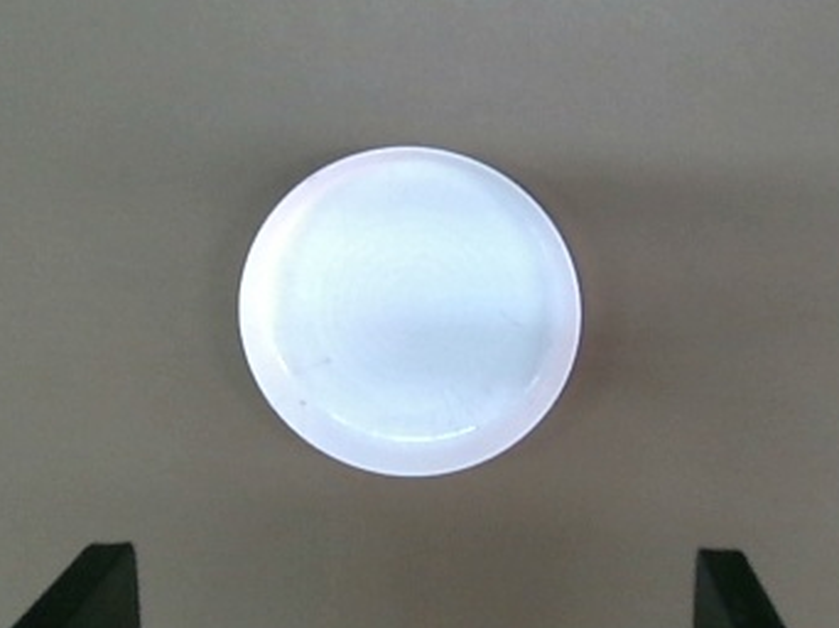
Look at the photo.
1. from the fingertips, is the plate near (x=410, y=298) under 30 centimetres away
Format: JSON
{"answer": false}
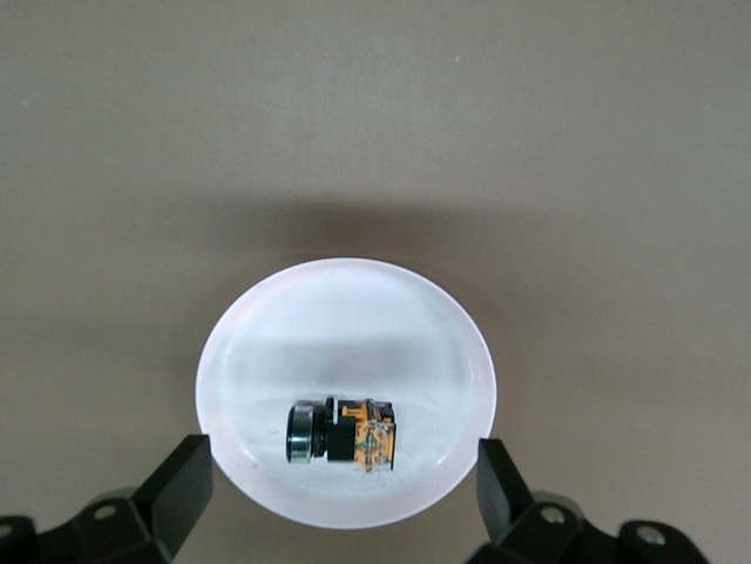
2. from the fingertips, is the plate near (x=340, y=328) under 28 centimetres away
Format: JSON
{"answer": true}
